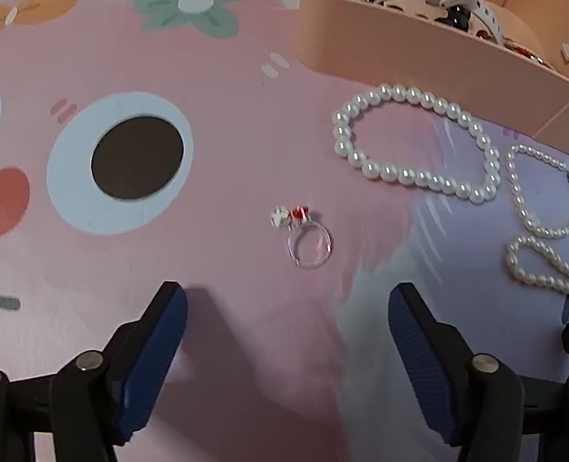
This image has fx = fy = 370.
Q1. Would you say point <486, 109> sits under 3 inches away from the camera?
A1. No.

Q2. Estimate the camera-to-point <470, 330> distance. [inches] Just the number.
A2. 5.2

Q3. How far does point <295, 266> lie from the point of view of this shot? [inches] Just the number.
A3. 5.3

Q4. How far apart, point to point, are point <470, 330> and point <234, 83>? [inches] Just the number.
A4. 5.9

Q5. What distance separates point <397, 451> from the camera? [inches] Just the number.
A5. 4.5

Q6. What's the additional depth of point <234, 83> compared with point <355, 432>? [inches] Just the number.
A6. 1.7

